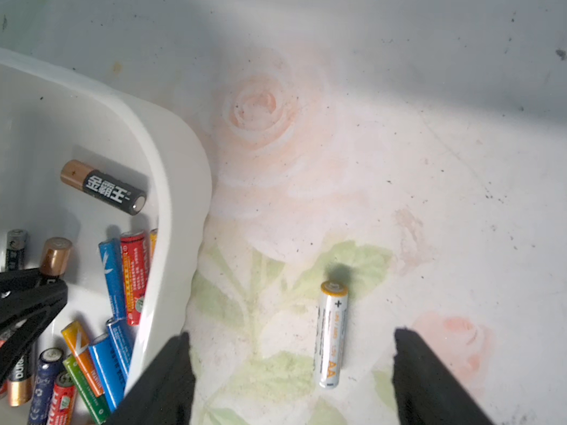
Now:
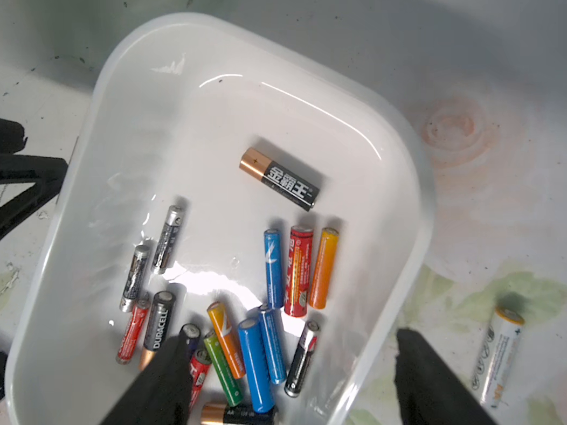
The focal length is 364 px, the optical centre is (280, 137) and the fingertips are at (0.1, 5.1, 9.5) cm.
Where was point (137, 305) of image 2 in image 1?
out of view
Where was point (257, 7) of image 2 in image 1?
[66, 19]
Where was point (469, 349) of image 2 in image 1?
[310, 329]
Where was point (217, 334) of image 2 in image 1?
[73, 354]
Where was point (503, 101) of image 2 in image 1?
[297, 72]
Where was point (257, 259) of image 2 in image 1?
[99, 272]
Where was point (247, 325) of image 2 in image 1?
[98, 340]
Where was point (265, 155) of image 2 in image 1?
[87, 165]
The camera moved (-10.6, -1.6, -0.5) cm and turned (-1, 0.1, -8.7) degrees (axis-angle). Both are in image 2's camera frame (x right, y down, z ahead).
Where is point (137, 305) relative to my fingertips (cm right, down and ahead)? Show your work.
Match in image 1: out of view, so can't triangulate
Estimated depth ~ 24.6 cm
Right of the camera ~ -9.8 cm
Down from the camera ~ 10.6 cm
From the fingertips = (right, down, depth) - fingertips = (-9.8, 10.6, 24.6) - (0.1, 5.1, 9.5) = (-9.9, 5.5, 15.1) cm
Would the fingertips close on that exact spot? no
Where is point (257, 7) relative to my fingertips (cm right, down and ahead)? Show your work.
Match in image 1: (66, 19)
Lens distortion: small
With the camera's turn undone = (66, 19) rotated by (1, -0.1, 8.7) degrees = (85, -20)
Shift in x = 85 - 257 = -172 px
Pixels from centre = 85 - 280 = -195 px
Depth = (focal length * move right - pixels from centre * move ahead) / shift = (364 * (-10.6) - (-195) * (-0.5)) / (-172) = (-3858.4 - 97.5) / (-172) = -3955.9 / (-172) = 23.0 cm
Right of the camera ~ -1.5 cm
Down from the camera ~ -7.7 cm
From the fingertips = (right, down, depth) - fingertips = (-1.5, -7.7, 23.0) - (0.1, 5.1, 9.5) = (-1.6, -12.8, 13.5) cm
Would the fingertips close on that exact spot? no
